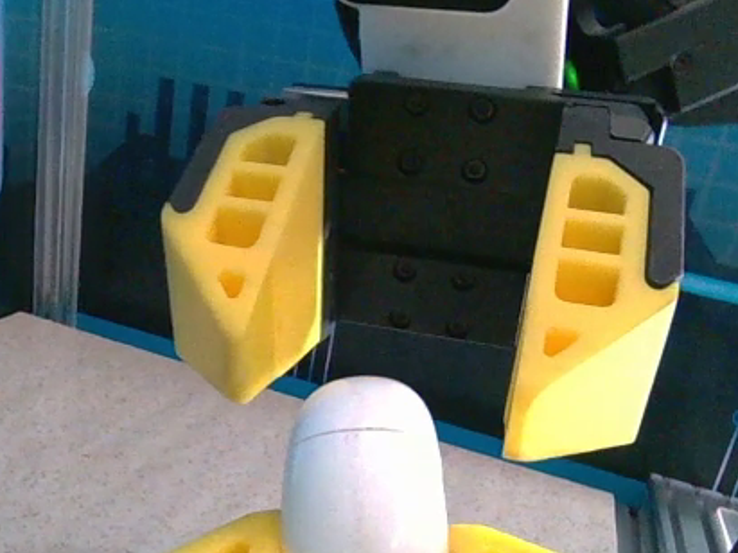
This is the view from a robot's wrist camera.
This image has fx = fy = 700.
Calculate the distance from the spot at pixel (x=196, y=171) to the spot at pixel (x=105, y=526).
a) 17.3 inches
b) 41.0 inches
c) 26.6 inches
a
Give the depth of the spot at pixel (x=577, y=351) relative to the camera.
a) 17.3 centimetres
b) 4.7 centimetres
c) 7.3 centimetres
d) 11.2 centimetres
d
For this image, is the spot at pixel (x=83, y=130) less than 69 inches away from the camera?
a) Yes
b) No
a
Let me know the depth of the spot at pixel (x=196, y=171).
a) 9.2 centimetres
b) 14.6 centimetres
b
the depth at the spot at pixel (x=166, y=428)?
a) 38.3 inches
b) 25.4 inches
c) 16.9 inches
b
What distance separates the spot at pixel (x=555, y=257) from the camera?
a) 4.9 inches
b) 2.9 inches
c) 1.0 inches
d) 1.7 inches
a
